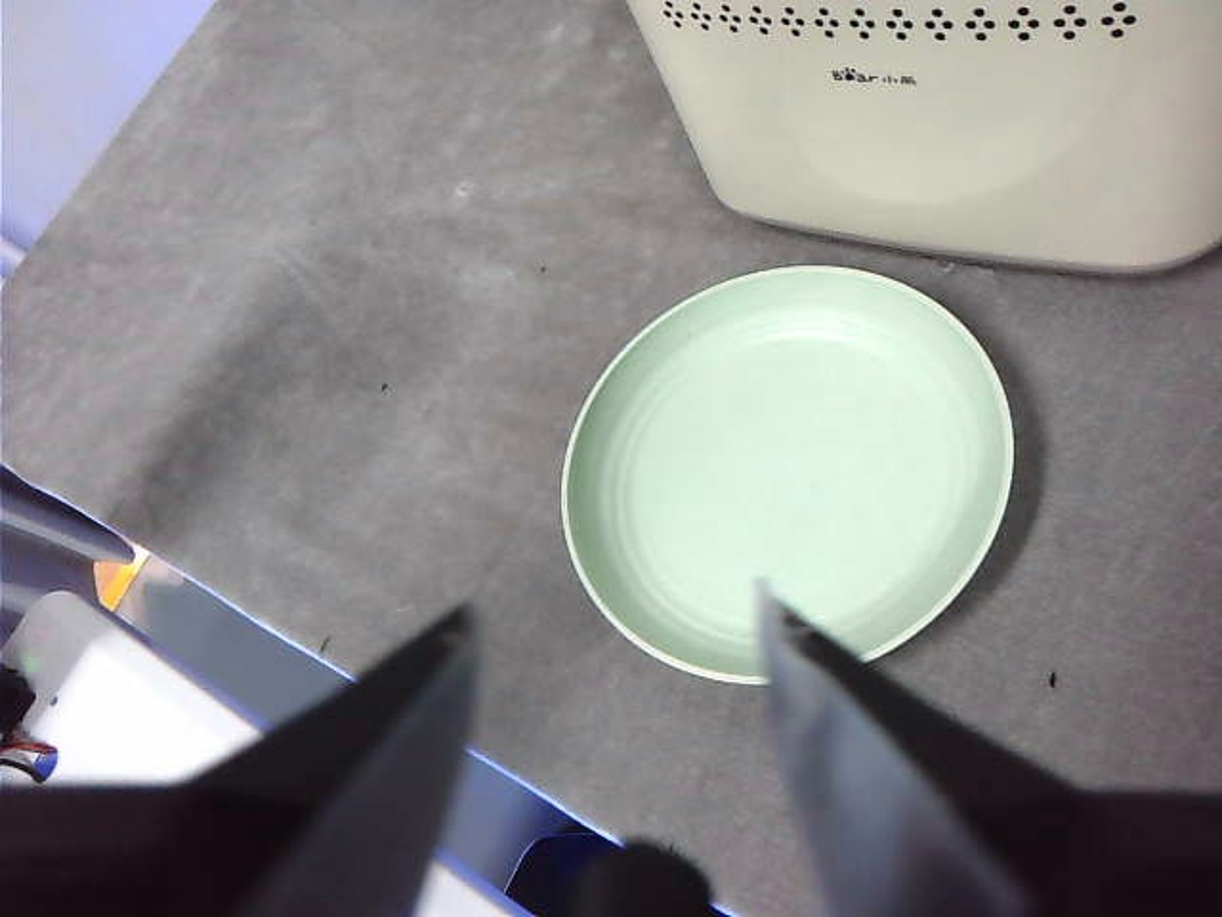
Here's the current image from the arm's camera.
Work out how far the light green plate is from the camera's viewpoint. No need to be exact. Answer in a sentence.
The photo places the light green plate at a depth of 15 inches.

